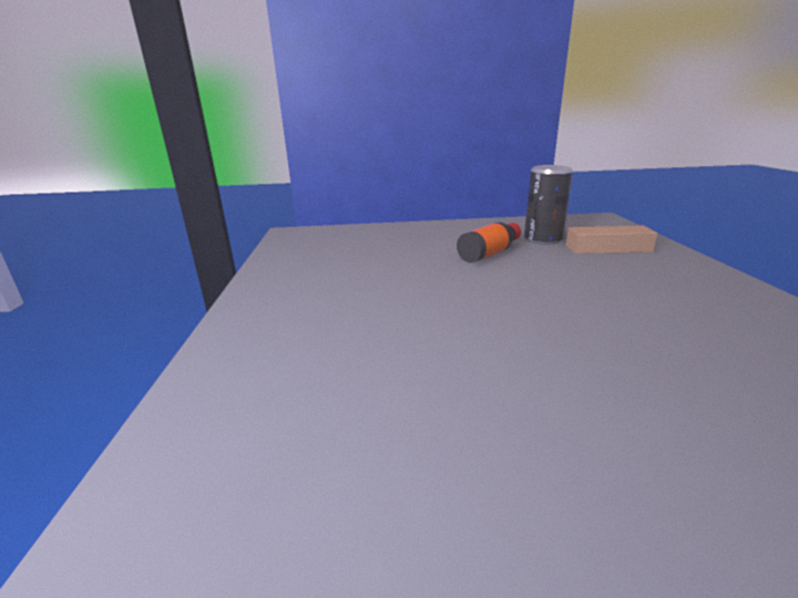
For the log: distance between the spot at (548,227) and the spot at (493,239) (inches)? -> 4.8
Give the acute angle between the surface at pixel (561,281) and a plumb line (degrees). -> 90
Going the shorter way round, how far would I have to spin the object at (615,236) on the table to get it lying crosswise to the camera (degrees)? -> 0
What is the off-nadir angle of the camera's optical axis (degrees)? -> 65
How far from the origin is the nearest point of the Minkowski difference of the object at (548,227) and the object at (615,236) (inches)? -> 0.5
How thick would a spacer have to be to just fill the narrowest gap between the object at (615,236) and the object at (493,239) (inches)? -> 3.0
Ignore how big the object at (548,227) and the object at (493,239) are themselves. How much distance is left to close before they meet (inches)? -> 1.0
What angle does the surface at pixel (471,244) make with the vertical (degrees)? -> 1
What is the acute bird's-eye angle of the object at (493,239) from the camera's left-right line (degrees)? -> 43
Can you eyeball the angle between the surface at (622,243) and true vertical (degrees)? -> 0
